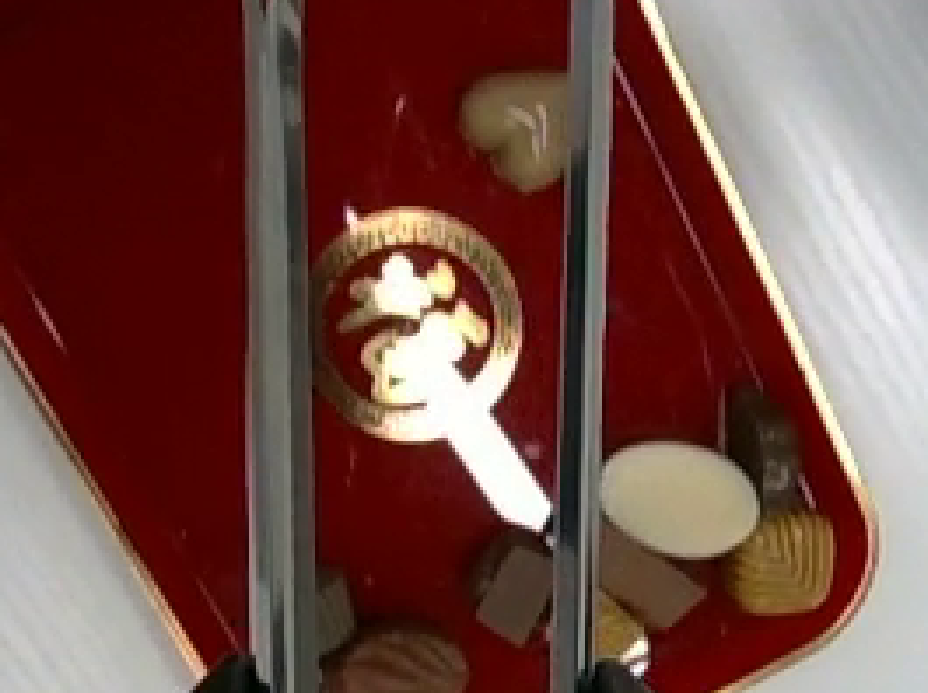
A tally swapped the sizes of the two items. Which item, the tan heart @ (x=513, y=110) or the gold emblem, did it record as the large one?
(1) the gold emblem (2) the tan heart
(2) the tan heart
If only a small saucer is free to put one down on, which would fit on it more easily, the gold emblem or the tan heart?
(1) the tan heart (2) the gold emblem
(1) the tan heart
